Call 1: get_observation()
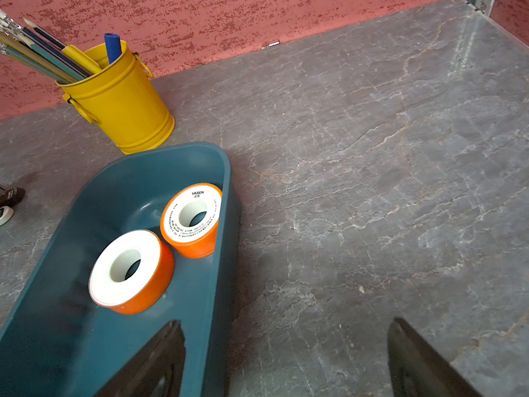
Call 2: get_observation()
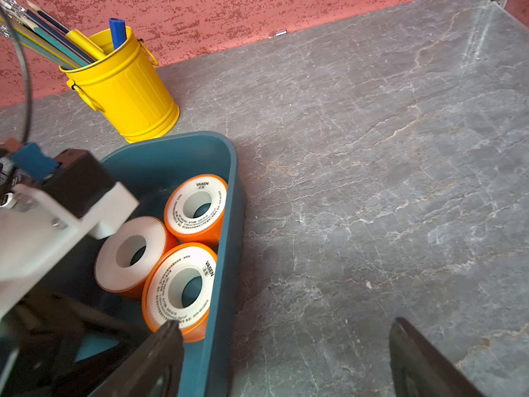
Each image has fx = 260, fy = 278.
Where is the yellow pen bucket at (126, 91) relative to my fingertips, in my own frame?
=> The move is 7.8 in left, 1.8 in up and 10.8 in forward.
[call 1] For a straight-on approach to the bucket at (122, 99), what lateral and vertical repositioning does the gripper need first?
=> You'd go 8.1 in left and 1.5 in up.
